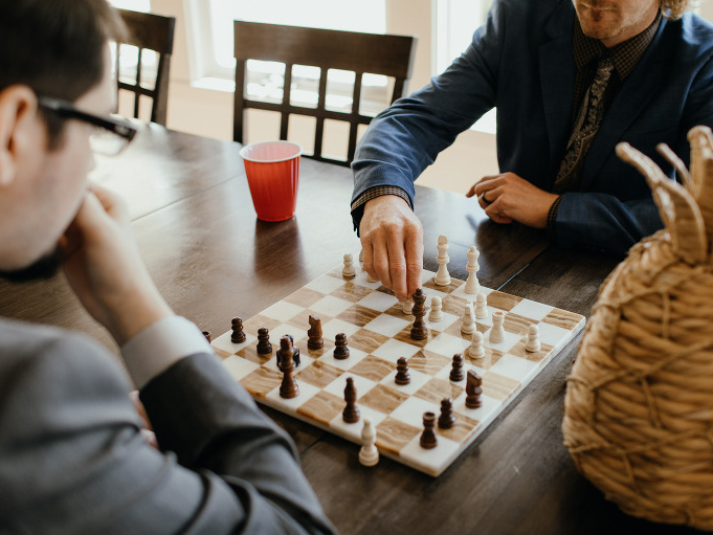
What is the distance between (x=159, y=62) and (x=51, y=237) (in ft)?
6.23

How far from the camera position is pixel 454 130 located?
203cm

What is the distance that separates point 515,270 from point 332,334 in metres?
0.44

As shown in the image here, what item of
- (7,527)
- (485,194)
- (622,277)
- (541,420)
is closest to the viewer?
(7,527)

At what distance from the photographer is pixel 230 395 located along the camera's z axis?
83 centimetres

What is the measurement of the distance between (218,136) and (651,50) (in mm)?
3173

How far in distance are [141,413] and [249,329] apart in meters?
0.30

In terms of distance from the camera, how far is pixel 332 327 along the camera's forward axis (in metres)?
1.29

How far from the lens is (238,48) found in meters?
2.37

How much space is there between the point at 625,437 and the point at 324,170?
1395 millimetres

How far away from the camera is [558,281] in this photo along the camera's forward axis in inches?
56.7

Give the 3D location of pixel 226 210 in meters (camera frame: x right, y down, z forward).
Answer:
(-0.32, -0.14, 1.80)

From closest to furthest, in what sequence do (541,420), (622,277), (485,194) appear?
(622,277), (541,420), (485,194)

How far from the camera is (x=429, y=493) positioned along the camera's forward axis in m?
0.91

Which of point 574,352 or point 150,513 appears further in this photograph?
point 574,352

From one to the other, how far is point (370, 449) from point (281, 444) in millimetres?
170

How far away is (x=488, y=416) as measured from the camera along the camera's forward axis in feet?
3.39

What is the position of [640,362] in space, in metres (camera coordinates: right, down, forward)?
(0.29, 0.10, 0.76)

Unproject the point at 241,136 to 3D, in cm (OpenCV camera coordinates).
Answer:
(-39, -44, 248)

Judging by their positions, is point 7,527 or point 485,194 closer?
point 7,527

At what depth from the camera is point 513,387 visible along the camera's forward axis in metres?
1.09

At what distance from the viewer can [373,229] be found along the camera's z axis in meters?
1.45

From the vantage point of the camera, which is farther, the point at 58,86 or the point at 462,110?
the point at 462,110
